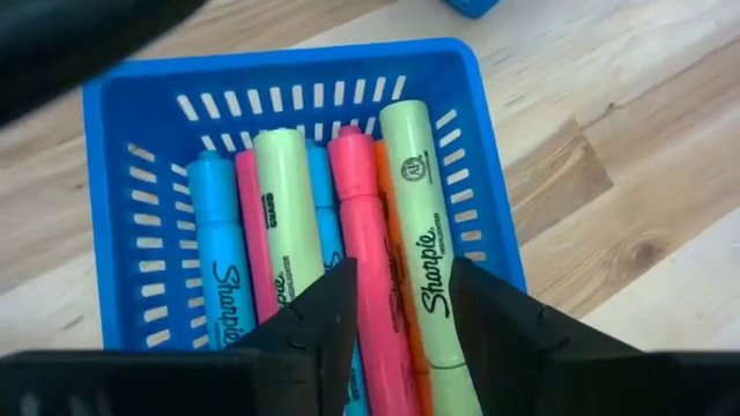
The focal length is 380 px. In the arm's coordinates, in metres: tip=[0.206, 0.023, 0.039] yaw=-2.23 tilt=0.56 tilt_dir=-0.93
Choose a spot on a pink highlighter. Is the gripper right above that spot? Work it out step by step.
Pink highlighter: pixel (384, 344)
Spot straight below the gripper: (392, 277)
Offset right in the image ~ -0.003 m
Offset up in the image ~ -0.022 m
Image right, in the arm's axes = (cos(yaw), sin(yaw)) = (cos(-2.23), sin(-2.23)) = (-0.612, -0.790)
Image up, in the arm's axes = (-sin(yaw), cos(yaw)) = (0.790, -0.612)
Move = offset right * image right + offset up * image up = -0.003 * (-0.612, -0.790) + (-0.022) * (0.790, -0.612) = (-0.016, 0.016) m
New position = tip + move = (0.206, 0.023) + (-0.016, 0.016) = (0.190, 0.039) m
Length of the move = sqrt((-0.016)**2 + 0.016**2) = 0.023 m
Lined up (within 0.02 m)? 0.023 >= 0.02, so no
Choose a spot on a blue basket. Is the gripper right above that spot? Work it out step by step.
Blue basket: pixel (170, 108)
Spot straight below the gripper: (392, 277)
Offset right in the image ~ -0.073 m
Offset up in the image ~ 0.052 m
Image right, in the arm's axes = (cos(yaw), sin(yaw)) = (cos(-2.23), sin(-2.23)) = (-0.612, -0.790)
Image up, in the arm's axes = (-sin(yaw), cos(yaw)) = (0.790, -0.612)
Move = offset right * image right + offset up * image up = -0.073 * (-0.612, -0.790) + 0.052 * (0.790, -0.612) = (0.086, 0.026) m
New position = tip + move = (0.206, 0.023) + (0.086, 0.026) = (0.292, 0.049) m
Length of the move = sqrt(0.086**2 + 0.026**2) = 0.090 m
Lined up (within 0.02 m)? 0.090 >= 0.02, so no
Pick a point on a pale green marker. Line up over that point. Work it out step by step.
Pale green marker: pixel (405, 116)
Spot straight below the gripper: (392, 277)
Offset right in the image ~ 0.001 m
Offset up in the image ~ 0.053 m
Image right, in the arm's axes = (cos(yaw), sin(yaw)) = (cos(-2.23), sin(-2.23)) = (-0.612, -0.790)
Image up, in the arm's axes = (-sin(yaw), cos(yaw)) = (0.790, -0.612)
Move = offset right * image right + offset up * image up = 0.001 * (-0.612, -0.790) + 0.053 * (0.790, -0.612) = (0.041, -0.033) m
New position = tip + move = (0.206, 0.023) + (0.041, -0.033) = (0.247, -0.010) m
Length of the move = sqrt(0.041**2 + (-0.033)**2) = 0.053 m
Lined up before moving (within 0.02 m)? 0.053 >= 0.02, so no
